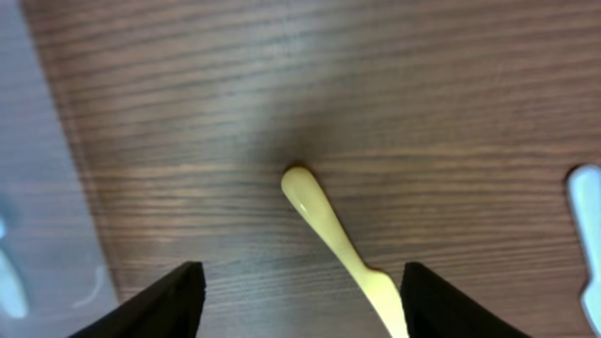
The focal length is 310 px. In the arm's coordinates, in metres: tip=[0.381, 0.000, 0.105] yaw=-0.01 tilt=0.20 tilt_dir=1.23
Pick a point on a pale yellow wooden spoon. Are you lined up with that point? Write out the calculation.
Pale yellow wooden spoon: pixel (301, 188)
Spot straight below the gripper: (287, 178)
Error right in the picture ≈ 0.009 m
Error up in the picture ≈ -0.007 m
Picture right, in the arm's axes = (cos(yaw), sin(yaw)) = (cos(-0.01), sin(-0.01)) = (1.000, -0.010)
Picture up, in the arm's axes = (-sin(yaw), cos(yaw)) = (0.010, 1.000)
Move = error right · picture right + error up · picture up = 0.009 · (1.000, -0.010) + (-0.007) · (0.010, 1.000) = (0.009, -0.007) m
New position = tip + move = (0.381, 0.000) + (0.009, -0.007) = (0.390, -0.007) m
Length of the move = √(0.009² + (-0.007)²) = 0.011 m
Lined up (within 0.02 m)? 0.011 < 0.02, so yes
